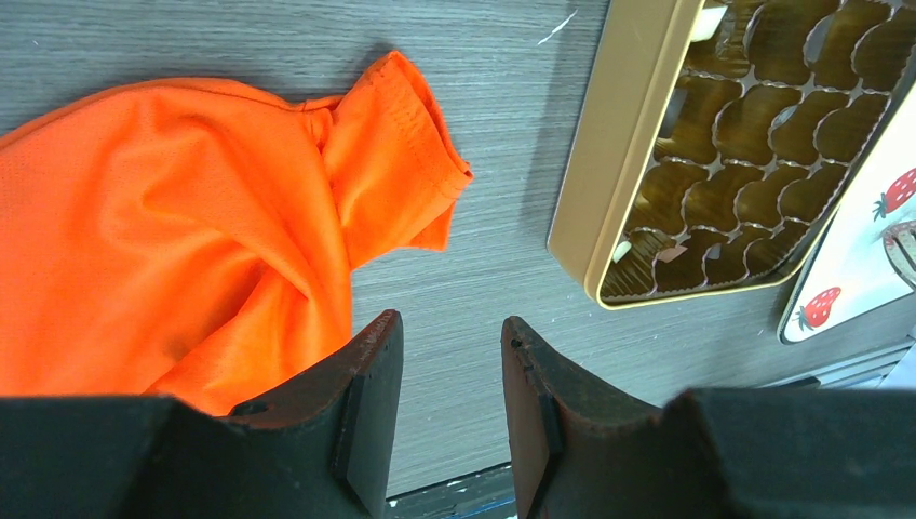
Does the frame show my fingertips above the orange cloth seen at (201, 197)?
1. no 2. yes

1

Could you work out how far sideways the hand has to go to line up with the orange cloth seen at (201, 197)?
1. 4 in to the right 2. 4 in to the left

2

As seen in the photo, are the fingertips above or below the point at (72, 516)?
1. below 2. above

2

